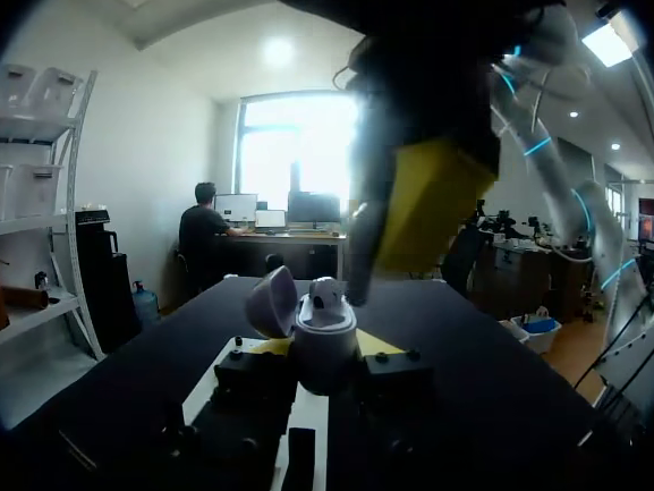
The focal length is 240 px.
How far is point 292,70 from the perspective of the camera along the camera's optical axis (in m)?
2.252

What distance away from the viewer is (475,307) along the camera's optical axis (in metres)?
0.460

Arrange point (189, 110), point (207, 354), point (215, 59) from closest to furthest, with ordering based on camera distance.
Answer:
point (207, 354) < point (215, 59) < point (189, 110)

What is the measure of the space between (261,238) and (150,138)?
1.520 metres

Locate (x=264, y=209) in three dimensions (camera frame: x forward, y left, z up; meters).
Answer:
(2.706, 0.729, 0.423)

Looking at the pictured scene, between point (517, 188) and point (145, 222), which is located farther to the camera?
point (517, 188)

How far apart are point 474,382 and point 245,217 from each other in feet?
8.860

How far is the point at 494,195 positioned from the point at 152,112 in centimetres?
401.3

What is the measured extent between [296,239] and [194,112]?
6.792 feet

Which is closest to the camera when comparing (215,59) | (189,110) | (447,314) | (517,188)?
(447,314)

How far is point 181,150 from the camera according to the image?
2168 mm

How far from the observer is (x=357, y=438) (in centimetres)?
16.9

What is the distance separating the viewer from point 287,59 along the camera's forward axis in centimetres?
202.1

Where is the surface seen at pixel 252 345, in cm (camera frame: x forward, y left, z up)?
(33.1, 11.4, -15.4)

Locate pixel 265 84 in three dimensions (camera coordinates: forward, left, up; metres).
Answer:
(2.473, 0.777, 2.054)

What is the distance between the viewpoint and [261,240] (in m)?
2.088

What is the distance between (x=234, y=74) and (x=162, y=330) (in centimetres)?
295.8

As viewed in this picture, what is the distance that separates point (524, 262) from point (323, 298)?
68.91 inches

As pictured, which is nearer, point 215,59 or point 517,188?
point 215,59

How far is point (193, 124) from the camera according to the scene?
227.9 centimetres

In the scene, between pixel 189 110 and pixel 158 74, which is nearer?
pixel 158 74

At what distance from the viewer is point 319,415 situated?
19.9cm

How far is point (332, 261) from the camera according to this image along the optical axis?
2.297m
